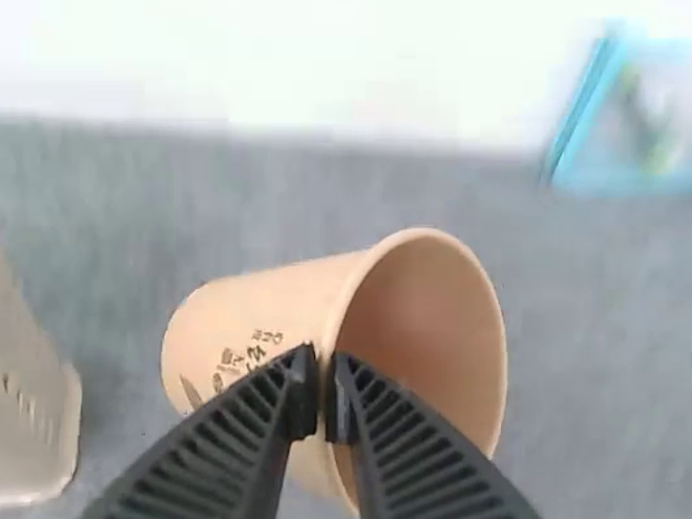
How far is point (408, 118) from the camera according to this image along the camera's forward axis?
446 millimetres

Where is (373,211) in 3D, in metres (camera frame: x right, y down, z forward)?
(0.020, -0.036, 0.437)

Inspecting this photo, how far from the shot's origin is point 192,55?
15.38 inches

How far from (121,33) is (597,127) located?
34.0 cm

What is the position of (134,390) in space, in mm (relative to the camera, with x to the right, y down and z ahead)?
(-123, 76, 346)

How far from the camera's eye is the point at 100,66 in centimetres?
39.3

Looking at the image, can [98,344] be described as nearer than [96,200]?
Yes

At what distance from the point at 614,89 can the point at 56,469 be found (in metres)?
0.422

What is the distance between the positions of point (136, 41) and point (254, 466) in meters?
0.355

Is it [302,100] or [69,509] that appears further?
[302,100]

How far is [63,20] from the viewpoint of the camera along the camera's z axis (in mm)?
365

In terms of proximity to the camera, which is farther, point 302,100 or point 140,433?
point 302,100

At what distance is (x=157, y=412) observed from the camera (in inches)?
13.44

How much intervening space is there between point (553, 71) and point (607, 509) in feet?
0.948

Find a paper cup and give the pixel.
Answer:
(421,322)

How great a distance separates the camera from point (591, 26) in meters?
0.394

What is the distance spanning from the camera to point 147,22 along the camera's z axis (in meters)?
0.370

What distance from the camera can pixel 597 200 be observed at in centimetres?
47.3
